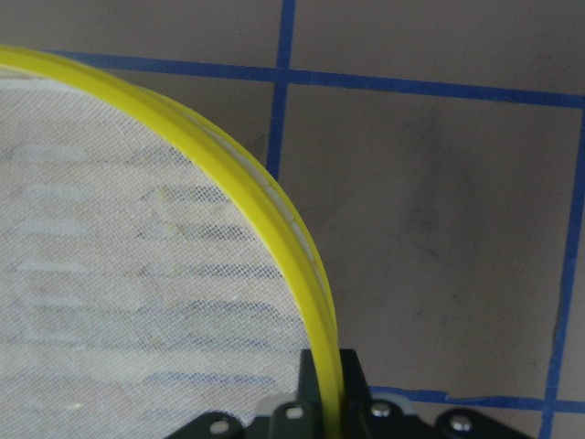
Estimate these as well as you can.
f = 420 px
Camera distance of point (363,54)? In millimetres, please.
314 millimetres.
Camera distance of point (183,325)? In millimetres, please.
169 millimetres.
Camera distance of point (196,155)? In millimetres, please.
111 millimetres.
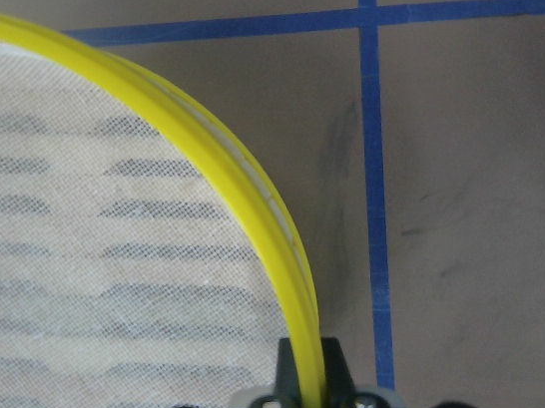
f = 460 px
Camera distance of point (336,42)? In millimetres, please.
246 millimetres.
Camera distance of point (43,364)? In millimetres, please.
210 millimetres.
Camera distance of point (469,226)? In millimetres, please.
253 millimetres.
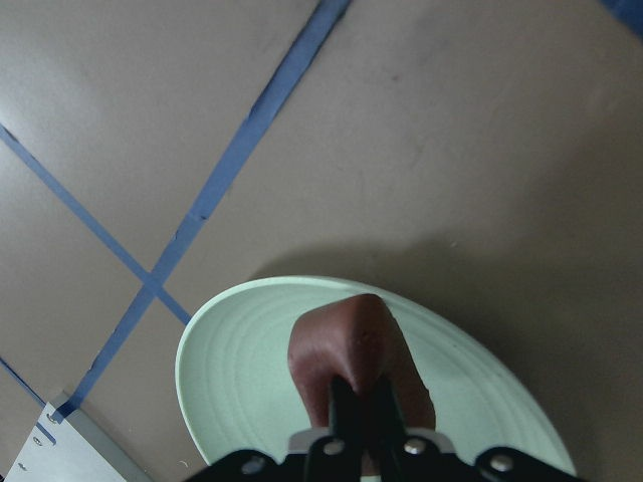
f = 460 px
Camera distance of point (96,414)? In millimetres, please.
369 millimetres.
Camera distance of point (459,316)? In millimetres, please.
188 millimetres.
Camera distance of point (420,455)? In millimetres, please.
110 millimetres.
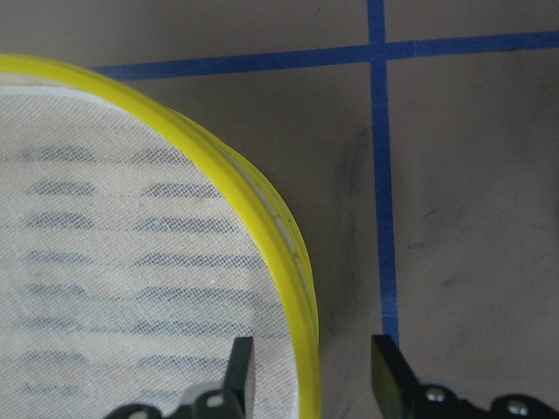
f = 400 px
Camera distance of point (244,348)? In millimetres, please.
144 millimetres.
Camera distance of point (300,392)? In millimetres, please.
147 millimetres.
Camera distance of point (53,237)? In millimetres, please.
214 millimetres.
